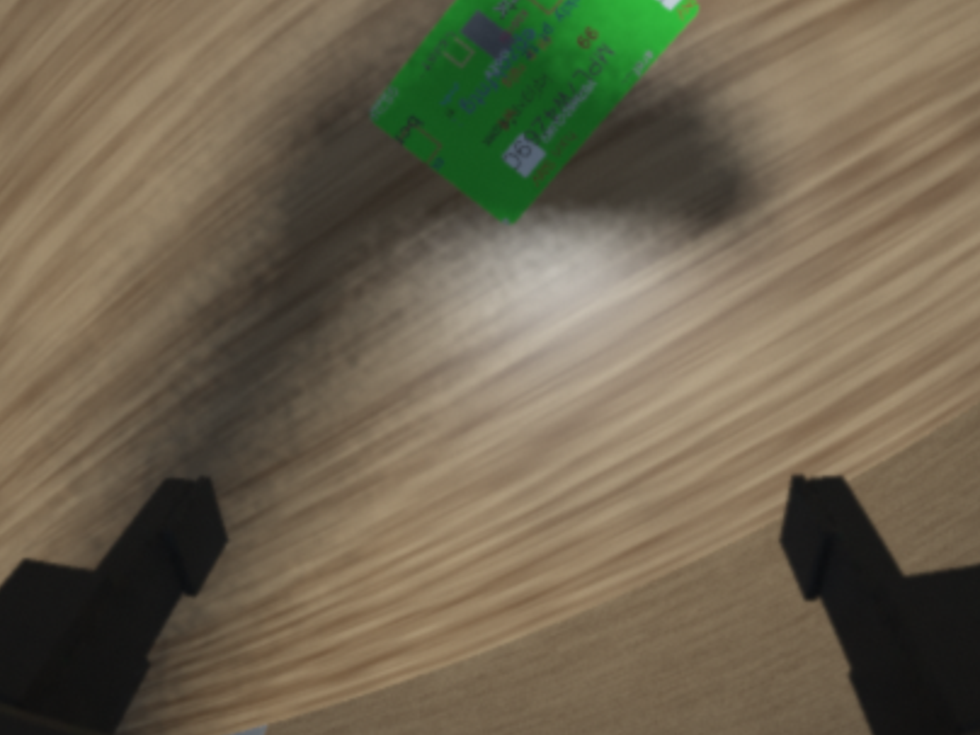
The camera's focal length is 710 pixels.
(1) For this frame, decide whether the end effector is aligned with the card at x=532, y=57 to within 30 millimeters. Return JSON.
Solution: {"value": false}
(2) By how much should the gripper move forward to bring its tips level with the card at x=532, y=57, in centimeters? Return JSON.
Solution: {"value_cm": 10.7}
